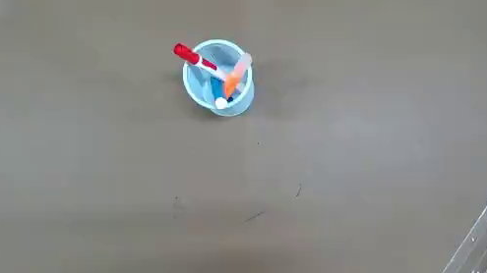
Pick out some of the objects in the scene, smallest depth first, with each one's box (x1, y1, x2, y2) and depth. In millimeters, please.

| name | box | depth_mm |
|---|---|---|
| red marker | [173, 43, 244, 92] | 481 |
| orange marker | [223, 53, 252, 98] | 508 |
| light blue cup | [183, 39, 254, 117] | 524 |
| blue marker | [211, 77, 233, 110] | 533 |

